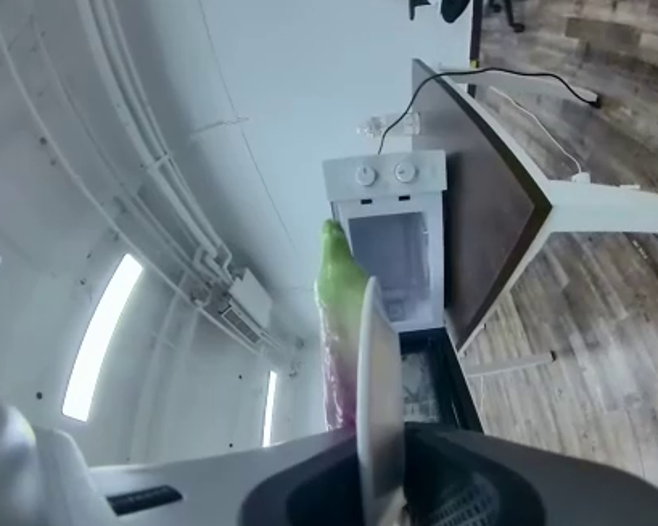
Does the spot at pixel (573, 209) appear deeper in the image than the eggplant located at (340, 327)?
Yep
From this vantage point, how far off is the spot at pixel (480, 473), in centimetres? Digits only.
4.6
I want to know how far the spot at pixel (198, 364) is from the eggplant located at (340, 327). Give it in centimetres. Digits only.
358.1
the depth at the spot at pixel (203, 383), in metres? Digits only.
2.971
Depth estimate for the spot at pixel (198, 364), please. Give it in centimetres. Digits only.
298.6
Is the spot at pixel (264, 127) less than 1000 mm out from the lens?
Nope
